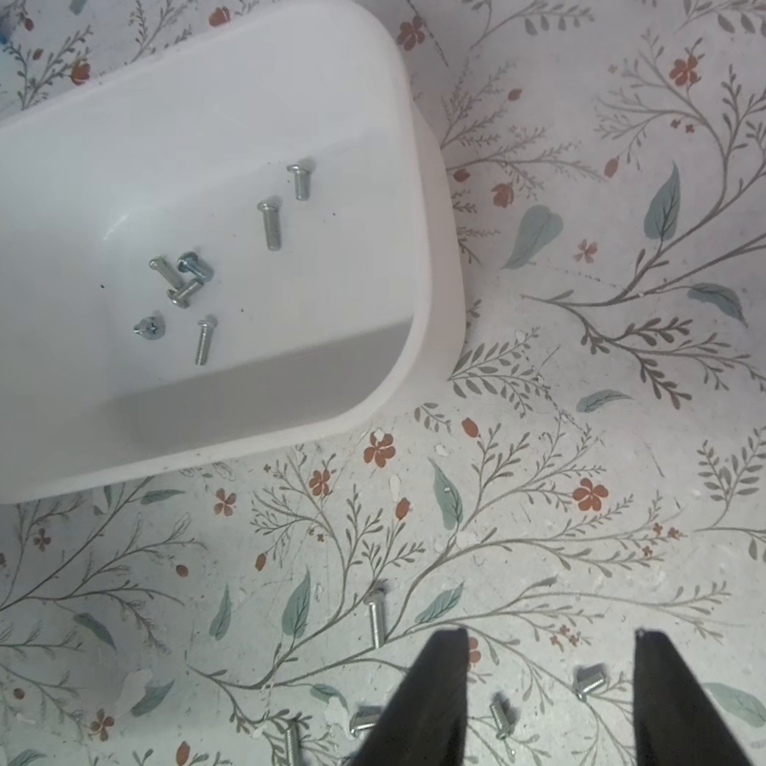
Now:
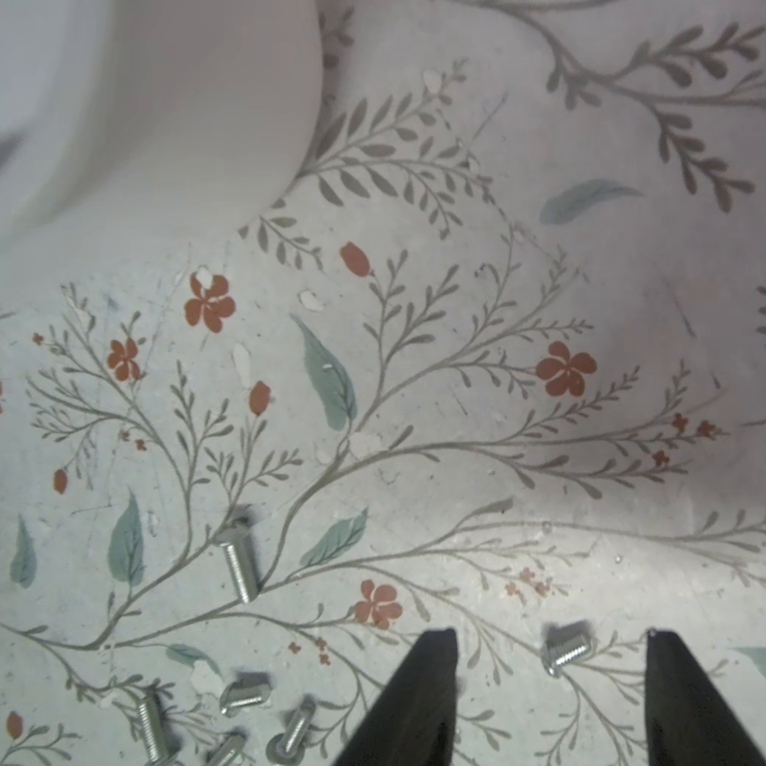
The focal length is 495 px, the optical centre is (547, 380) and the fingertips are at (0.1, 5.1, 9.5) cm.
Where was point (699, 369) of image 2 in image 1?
[667, 496]
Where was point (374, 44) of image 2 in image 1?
[490, 317]
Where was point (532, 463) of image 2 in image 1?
[569, 553]
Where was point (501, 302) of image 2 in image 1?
[553, 454]
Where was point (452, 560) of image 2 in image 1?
[516, 619]
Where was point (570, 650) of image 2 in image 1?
[591, 683]
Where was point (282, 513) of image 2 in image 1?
[407, 585]
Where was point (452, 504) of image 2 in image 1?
[518, 580]
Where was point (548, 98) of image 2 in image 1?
[581, 348]
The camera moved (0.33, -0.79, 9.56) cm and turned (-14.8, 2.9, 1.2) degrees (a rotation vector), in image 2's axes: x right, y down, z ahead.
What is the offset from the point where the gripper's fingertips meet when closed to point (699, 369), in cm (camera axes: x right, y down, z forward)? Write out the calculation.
Same point in image 1: (667, 496)
Lens distortion: small
Without the rotation = (667, 496) rotated by (14.8, -2.9, -1.2) degrees = (639, 363)
Shift in x = 639 - 699 = -60 px
Pixels from centre = 639 - 547 = 92 px
Depth = (focal length * move right - pixels from centre * move ahead) / shift = (495 * 0.33 - 92 * 9.56) / (-60) = (163.35 - 879.52) / (-60) = -716.17 / (-60) = 11.9 cm
Right of the camera = (x - centre x) * depth / focal length = (699 - 547) * 11.9 / 495 = 3.7 cm
Down from the camera = (y - centre y) * depth / focal length = (369 - 380) * 11.9 / 495 = -0.3 cm
From the fingertips = (right, down, depth) - fingertips = (3.7, -0.3, 11.9) - (0.1, 5.1, 9.5) = (3.6, -5.4, 2.4) cm
Is that point where the fingertips would close? no
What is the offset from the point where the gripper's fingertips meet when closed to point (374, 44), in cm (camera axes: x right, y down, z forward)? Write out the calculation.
Same point in image 1: (490, 317)
Lens distortion: small, but non-square pixels can throw off triangulation
Estimated depth ≈ 12.3 cm
Right of the camera ≈ -4.3 cm
Down from the camera ≈ -7.8 cm
From the fingertips = (right, down, depth) - fingertips = (-4.3, -7.8, 12.3) - (0.1, 5.1, 9.5) = (-4.4, -12.9, 2.8) cm
Is that point where the fingertips would close? no
